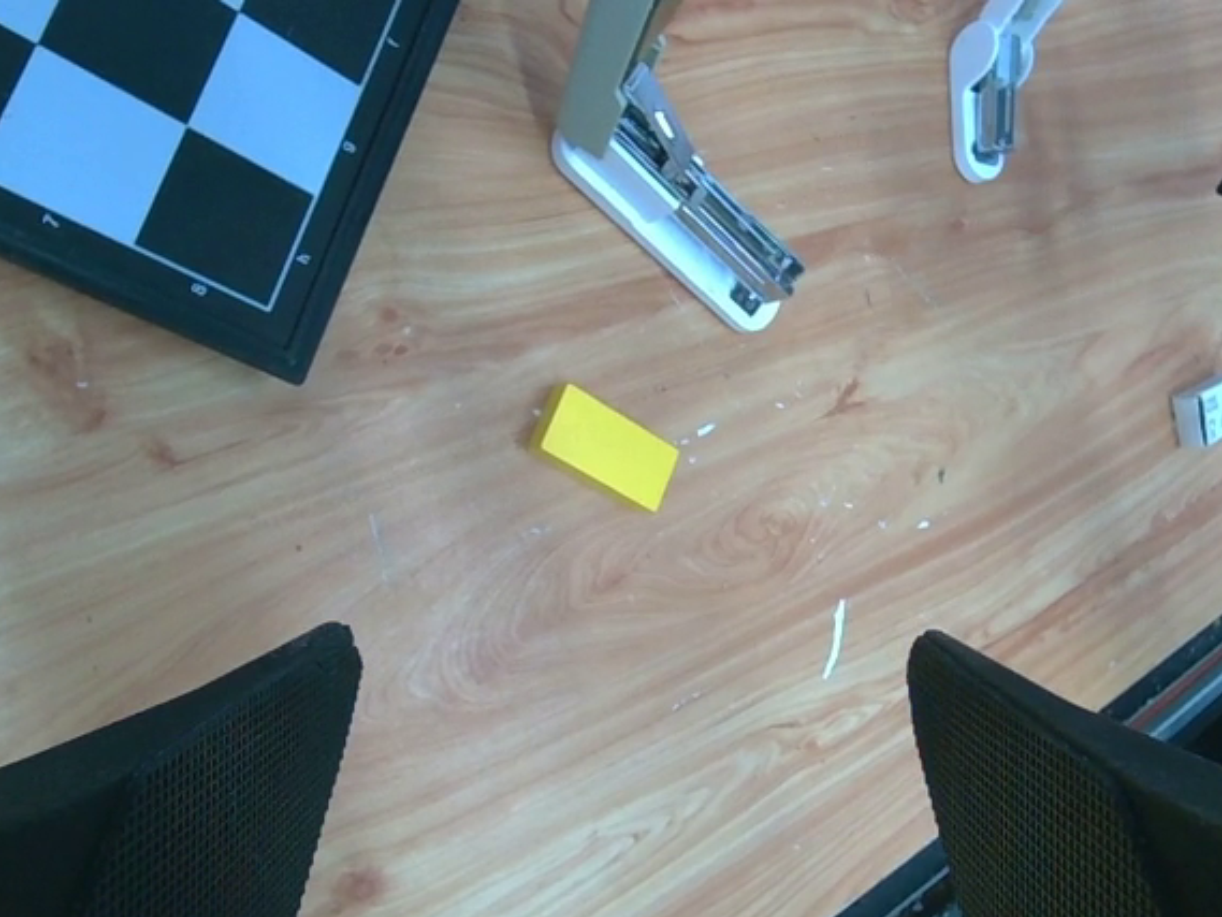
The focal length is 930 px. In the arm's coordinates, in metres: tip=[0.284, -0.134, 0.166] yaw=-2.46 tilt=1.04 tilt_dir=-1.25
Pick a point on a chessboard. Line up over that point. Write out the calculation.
Chessboard: at (144, 140)
Where the gripper would land: (366, 608)
Offset right in the picture ≈ -0.069 m
Offset up in the picture ≈ 0.119 m
Picture right, in the arm's axes = (cos(yaw), sin(yaw)) = (cos(-2.46), sin(-2.46)) = (-0.777, -0.630)
Picture up, in the arm's axes = (-sin(yaw), cos(yaw)) = (0.630, -0.777)
Move = offset right × picture right + offset up × picture up = -0.069 × (-0.777, -0.630) + 0.119 × (0.630, -0.777) = (0.129, -0.049) m
New position = tip + move = (0.284, -0.134) + (0.129, -0.049) = (0.413, -0.183) m
Length of the move = √(0.129² + (-0.049)²) = 0.138 m
Lined up before moving (within 0.02 m)? 0.138 ≥ 0.02, so no
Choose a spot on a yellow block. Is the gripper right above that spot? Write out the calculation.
Yellow block: at (587, 434)
Where the gripper would land: (366, 608)
Offset right in the picture ≈ 0.068 m
Offset up in the picture ≈ 0.058 m
Picture right, in the arm's axes = (cos(yaw), sin(yaw)) = (cos(-2.46), sin(-2.46)) = (-0.777, -0.630)
Picture up, in the arm's axes = (-sin(yaw), cos(yaw)) = (0.630, -0.777)
Move = offset right × picture right + offset up × picture up = 0.068 × (-0.777, -0.630) + 0.058 × (0.630, -0.777) = (-0.016, -0.088) m
New position = tip + move = (0.284, -0.134) + (-0.016, -0.088) = (0.268, -0.222) m
Length of the move = √((-0.016)² + (-0.088)²) = 0.089 m
Lined up (within 0.02 m)? 0.089 ≥ 0.02, so no
